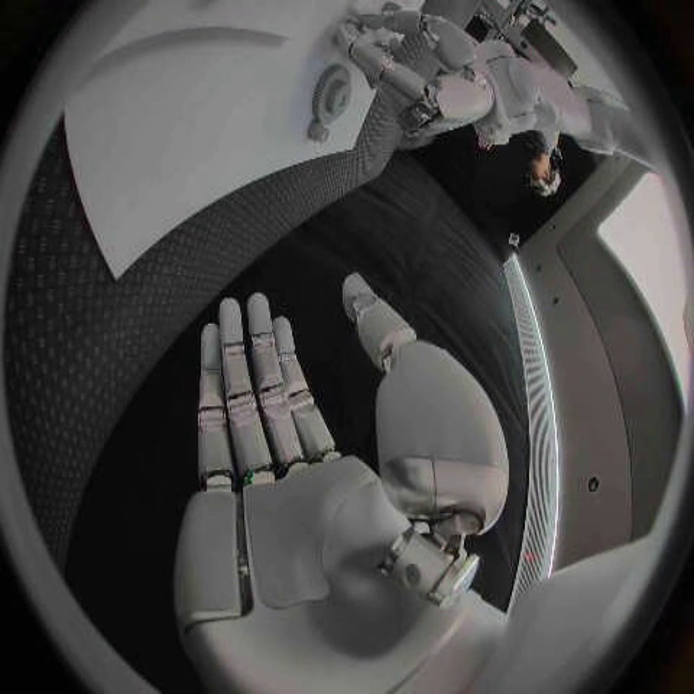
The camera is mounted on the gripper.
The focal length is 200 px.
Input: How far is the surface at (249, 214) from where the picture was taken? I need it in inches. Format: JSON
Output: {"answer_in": 7.5}
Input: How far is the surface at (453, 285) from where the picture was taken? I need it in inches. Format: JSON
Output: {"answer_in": 20.7}
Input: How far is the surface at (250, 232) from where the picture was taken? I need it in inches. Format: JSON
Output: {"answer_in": 8.4}
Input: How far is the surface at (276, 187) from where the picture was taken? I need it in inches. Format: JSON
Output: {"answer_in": 7.9}
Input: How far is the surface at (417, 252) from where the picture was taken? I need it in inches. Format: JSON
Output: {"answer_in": 19.2}
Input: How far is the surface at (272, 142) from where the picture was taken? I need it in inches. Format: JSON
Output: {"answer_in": 5.6}
